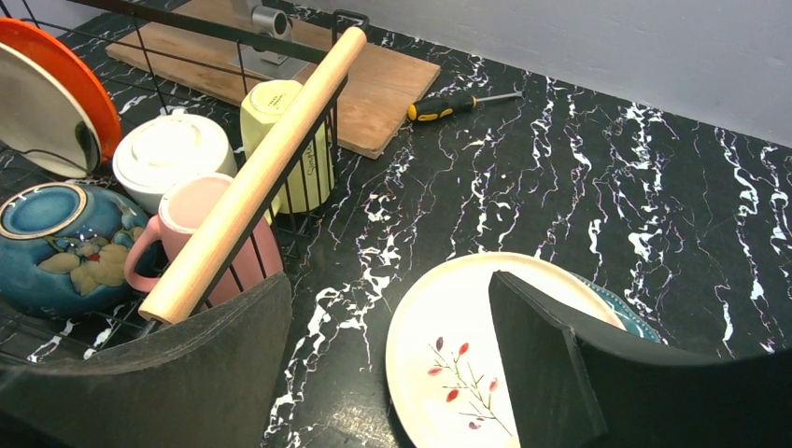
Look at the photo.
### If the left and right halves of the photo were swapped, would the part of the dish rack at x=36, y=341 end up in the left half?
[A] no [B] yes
[A]

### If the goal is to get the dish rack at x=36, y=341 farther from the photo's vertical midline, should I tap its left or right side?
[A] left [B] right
[B]

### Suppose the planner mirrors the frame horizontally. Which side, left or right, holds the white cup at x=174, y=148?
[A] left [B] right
[B]

